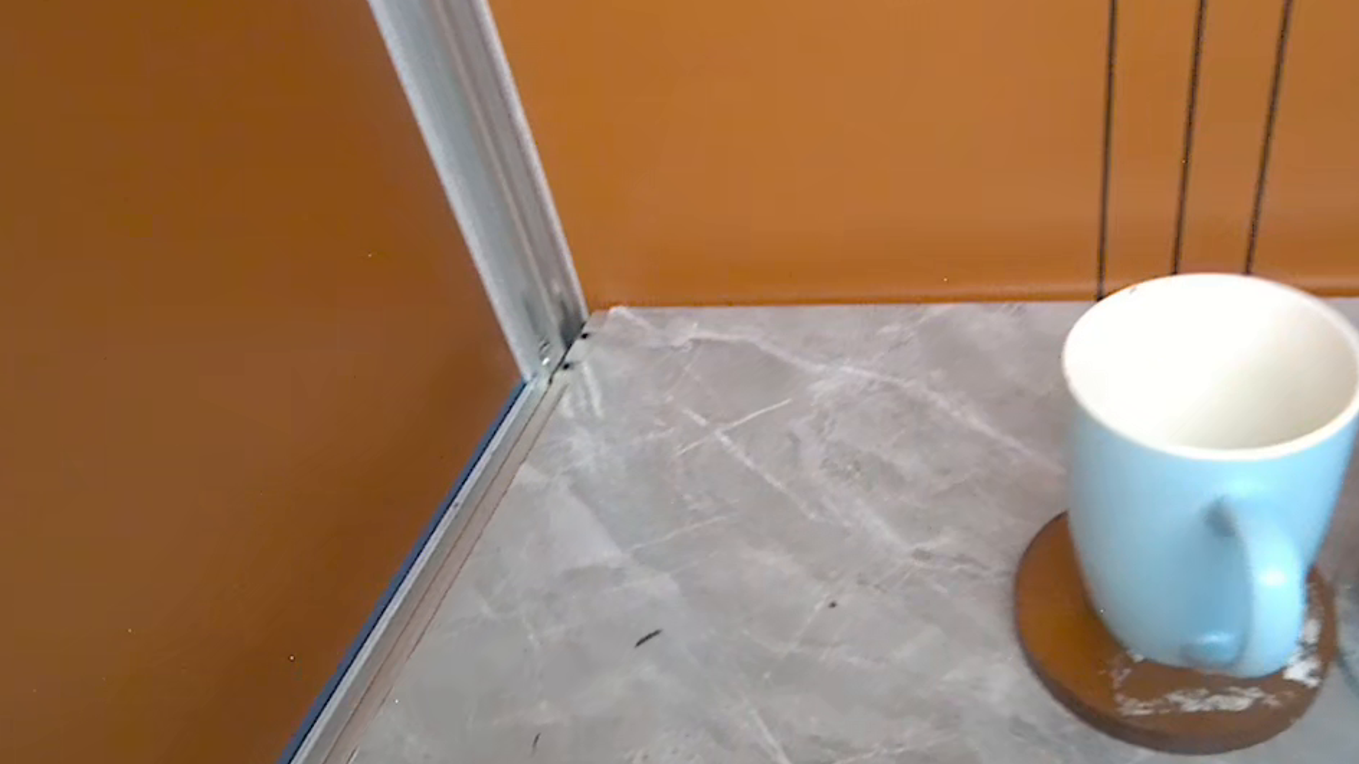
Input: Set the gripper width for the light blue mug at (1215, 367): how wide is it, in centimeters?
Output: 7 cm.
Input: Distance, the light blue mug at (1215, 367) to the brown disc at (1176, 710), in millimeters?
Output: 107 mm.
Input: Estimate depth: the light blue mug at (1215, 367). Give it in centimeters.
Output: 32 cm.
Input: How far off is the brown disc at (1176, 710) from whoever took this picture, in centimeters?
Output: 32 cm.
